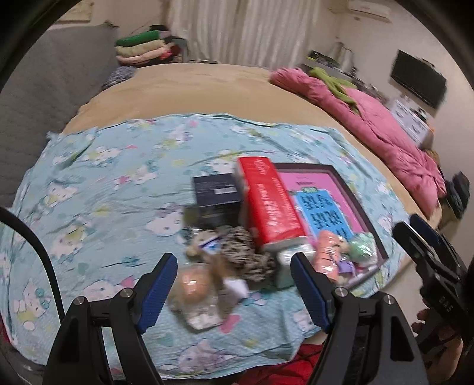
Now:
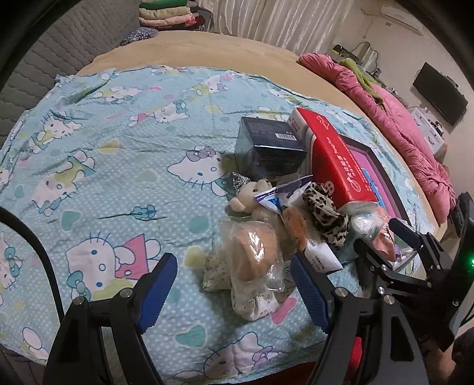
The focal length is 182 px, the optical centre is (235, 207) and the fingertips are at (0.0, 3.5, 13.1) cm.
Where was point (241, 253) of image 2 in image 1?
[181, 289]
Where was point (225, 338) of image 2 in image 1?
[187, 342]
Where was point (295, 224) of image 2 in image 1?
[219, 266]
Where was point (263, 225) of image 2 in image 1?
[201, 267]
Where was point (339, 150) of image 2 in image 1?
[270, 195]
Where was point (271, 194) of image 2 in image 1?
[212, 241]
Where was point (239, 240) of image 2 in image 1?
[179, 280]
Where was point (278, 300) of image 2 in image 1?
[219, 317]
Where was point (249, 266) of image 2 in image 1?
[186, 297]
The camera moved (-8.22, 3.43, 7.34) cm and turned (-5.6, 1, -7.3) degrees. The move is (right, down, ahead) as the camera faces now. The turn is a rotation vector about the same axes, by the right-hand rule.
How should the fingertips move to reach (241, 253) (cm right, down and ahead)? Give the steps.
Same point in image 1: (181, 289)
Lens distortion: too large to triangulate
Depth ~ 13.0 cm
Right of the camera = (x - centre x) * depth / focal length = (241 - 235) * 13.0 / 182 = 0.4 cm
Down from the camera = (y - centre y) * depth / focal length = (253 - 207) * 13.0 / 182 = 3.3 cm
From the fingertips = (right, down, depth) - fingertips = (0.4, 3.3, 13.0) - (0.0, 3.5, 13.1) = (0.4, -0.2, -0.1) cm
Is that point where the fingertips would close? yes
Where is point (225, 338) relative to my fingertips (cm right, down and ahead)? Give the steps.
Same point in image 1: (187, 342)
Lens distortion: too large to triangulate
Depth ~ 13.8 cm
Right of the camera ~ -0.9 cm
Down from the camera ~ 12.3 cm
From the fingertips = (right, down, depth) - fingertips = (-0.9, 12.3, 13.8) - (0.0, 3.5, 13.1) = (-0.9, 8.8, 0.7) cm
Is that point where the fingertips would close? no
